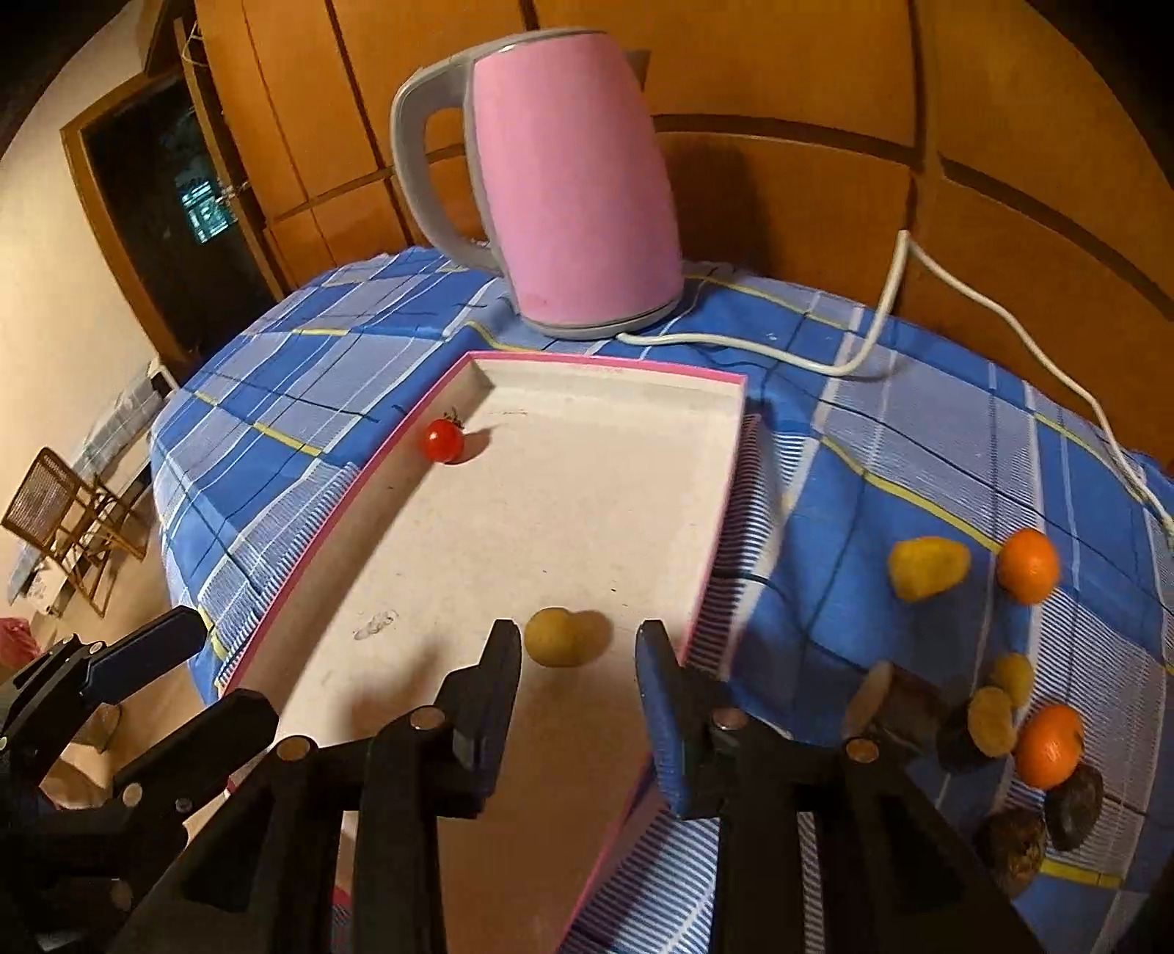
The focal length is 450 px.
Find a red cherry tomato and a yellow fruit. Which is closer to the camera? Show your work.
Red cherry tomato: at (442, 445), depth ≈ 25.3 cm
Yellow fruit: at (927, 564), depth ≈ 15.2 cm
Comparison: 15.2 < 25.3
Answer: yellow fruit
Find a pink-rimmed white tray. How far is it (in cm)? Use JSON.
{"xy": [588, 492], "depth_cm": 23.2}
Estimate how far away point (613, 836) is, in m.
0.113
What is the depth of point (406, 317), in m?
0.435
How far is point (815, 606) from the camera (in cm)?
17.5
